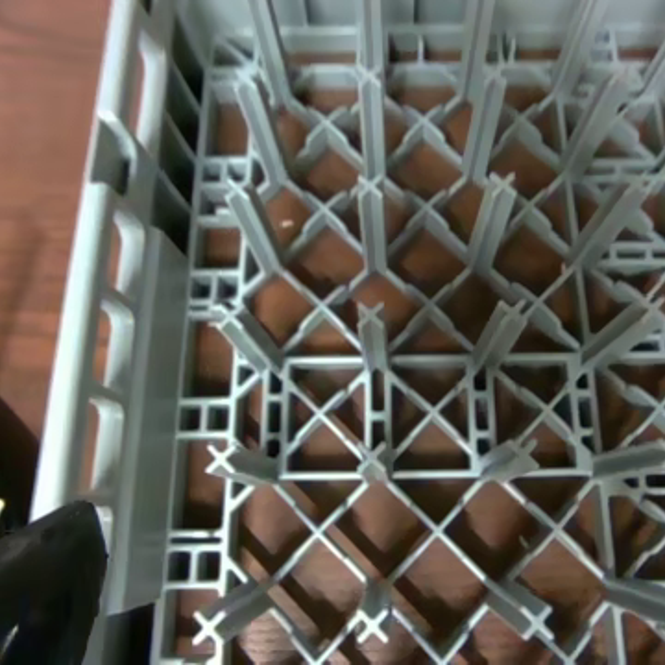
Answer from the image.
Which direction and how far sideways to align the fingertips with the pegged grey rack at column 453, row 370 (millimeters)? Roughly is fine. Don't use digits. Twenty-nine millimetres to the right.
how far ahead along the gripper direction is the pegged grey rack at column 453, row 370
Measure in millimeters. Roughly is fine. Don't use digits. One hundred ninety-two millimetres.
